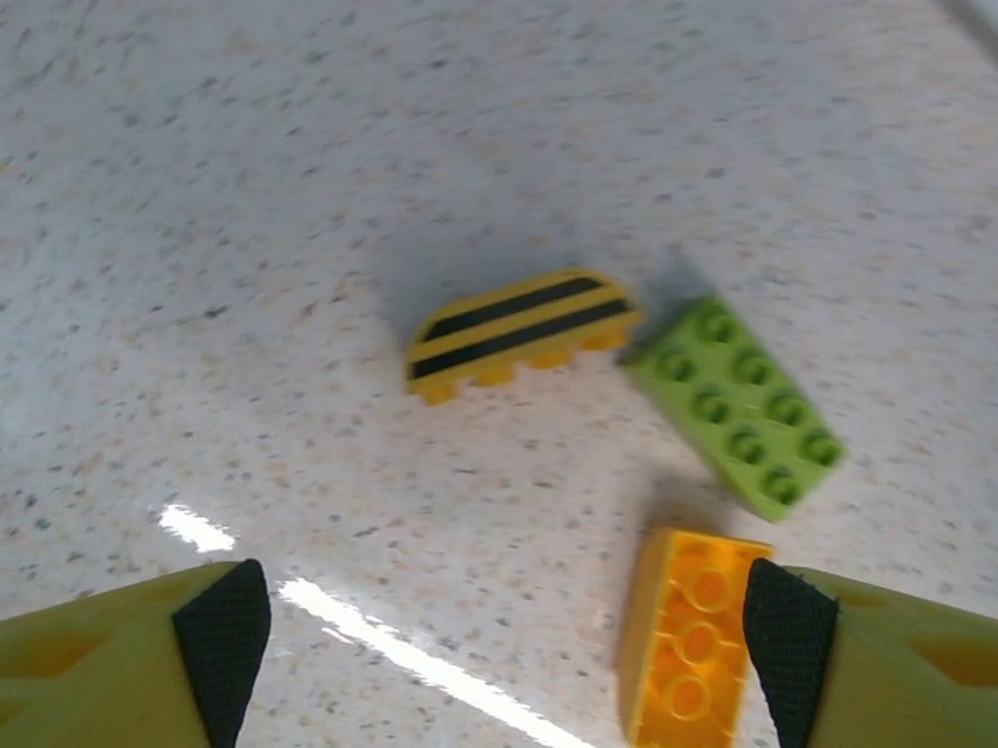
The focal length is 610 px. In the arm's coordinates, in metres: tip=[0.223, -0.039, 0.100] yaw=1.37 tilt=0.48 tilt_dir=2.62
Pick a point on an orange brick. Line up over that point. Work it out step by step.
Orange brick: pixel (694, 631)
Spot straight below the gripper: (459, 481)
Offset right in the image ≈ 0.066 m
Offset up in the image ≈ -0.041 m
Image right, in the arm's axes = (cos(yaw), sin(yaw)) = (cos(1.37), sin(1.37)) = (0.199, 0.980)
Image up, in the arm's axes = (-sin(yaw), cos(yaw)) = (-0.980, 0.199)
Move = offset right × image right + offset up × image up = 0.066 × (0.199, 0.980) + (-0.041) × (-0.980, 0.199) = (0.053, 0.057) m
Target = tip + move = (0.223, -0.039) + (0.053, 0.057) = (0.276, 0.018) m
Length of the move = √(0.053² + 0.057²) = 0.078 m
Lined up already (within 0.02 m)? 0.078 ≥ 0.02, so no
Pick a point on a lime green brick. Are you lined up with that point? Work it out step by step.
Lime green brick: pixel (741, 405)
Spot straight below the gripper: (459, 481)
Offset right in the image ≈ 0.079 m
Offset up in the image ≈ 0.024 m
Image right, in the arm's axes = (cos(yaw), sin(yaw)) = (cos(1.37), sin(1.37)) = (0.199, 0.980)
Image up, in the arm's axes = (-sin(yaw), cos(yaw)) = (-0.980, 0.199)
Move = offset right × image right + offset up × image up = 0.079 × (0.199, 0.980) + 0.024 × (-0.980, 0.199) = (-0.008, 0.082) m
Target = tip + move = (0.223, -0.039) + (-0.008, 0.082) = (0.215, 0.043) m
Length of the move = √((-0.008)² + 0.082²) = 0.082 m
Lined up (within 0.02 m)? 0.082 ≥ 0.02, so no
